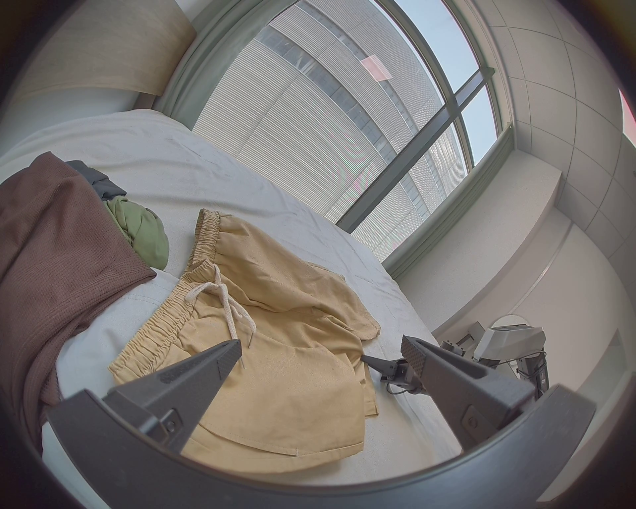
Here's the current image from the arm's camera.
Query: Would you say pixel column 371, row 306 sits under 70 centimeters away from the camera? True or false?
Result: True.
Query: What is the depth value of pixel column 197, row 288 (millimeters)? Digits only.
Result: 166
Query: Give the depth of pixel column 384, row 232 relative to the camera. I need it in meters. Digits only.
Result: 1.693
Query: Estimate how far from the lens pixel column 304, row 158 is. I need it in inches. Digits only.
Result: 43.4
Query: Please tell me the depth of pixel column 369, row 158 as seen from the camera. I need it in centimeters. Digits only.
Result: 125.4
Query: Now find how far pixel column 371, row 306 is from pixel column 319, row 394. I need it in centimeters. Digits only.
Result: 44.9
